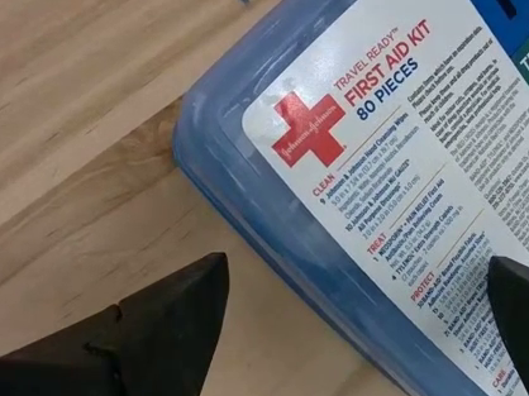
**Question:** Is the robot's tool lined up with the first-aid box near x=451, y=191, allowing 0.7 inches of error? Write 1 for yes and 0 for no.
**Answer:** 0

